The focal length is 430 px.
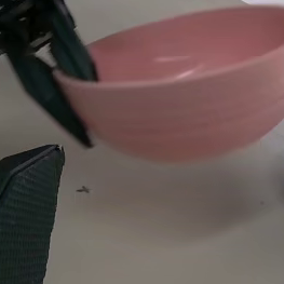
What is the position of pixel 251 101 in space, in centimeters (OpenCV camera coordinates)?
(4.6, -1.7, 17.6)

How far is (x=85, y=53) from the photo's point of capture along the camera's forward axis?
0.232m

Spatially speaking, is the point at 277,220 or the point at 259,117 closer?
the point at 259,117

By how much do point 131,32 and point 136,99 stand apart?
0.126 m

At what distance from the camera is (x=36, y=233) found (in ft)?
0.277

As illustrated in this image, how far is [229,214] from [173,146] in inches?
4.20

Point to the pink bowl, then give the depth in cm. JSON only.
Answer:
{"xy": [191, 92], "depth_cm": 16.8}

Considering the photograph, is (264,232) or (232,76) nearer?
(232,76)

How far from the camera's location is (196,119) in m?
0.176

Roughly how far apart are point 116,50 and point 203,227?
0.414 ft

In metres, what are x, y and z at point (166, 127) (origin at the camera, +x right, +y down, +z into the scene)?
(0.011, -0.006, 0.181)

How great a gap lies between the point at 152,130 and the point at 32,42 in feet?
0.316

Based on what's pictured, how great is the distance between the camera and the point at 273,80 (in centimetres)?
17.6

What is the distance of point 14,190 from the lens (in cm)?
7.6

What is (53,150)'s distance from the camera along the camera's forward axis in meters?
0.098

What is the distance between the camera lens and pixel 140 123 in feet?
0.602

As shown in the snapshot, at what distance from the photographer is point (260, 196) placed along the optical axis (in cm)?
29.7
